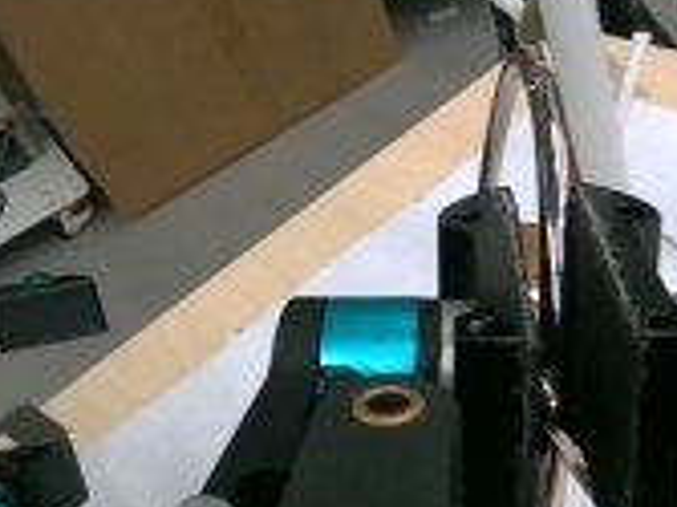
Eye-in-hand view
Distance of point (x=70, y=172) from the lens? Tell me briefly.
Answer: In this image, the depth of point (x=70, y=172) is roughly 78.3 inches.
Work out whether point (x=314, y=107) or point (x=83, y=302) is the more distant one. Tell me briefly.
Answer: Comparing how far point (x=314, y=107) and point (x=83, y=302) are from the camera, the farther is point (x=314, y=107).
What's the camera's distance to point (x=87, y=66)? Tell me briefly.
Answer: From the viewpoint of this photo, point (x=87, y=66) is 68.4 inches away.
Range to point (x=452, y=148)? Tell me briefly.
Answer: The range from the camera to point (x=452, y=148) is 22.6 inches.
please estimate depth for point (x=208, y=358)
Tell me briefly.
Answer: The camera is separated from point (x=208, y=358) by 19.8 inches.
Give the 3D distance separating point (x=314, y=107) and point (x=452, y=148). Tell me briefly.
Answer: The actual distance between point (x=314, y=107) and point (x=452, y=148) is close to 57.1 inches.
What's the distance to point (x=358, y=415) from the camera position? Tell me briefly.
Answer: The depth of point (x=358, y=415) is 2.7 inches.
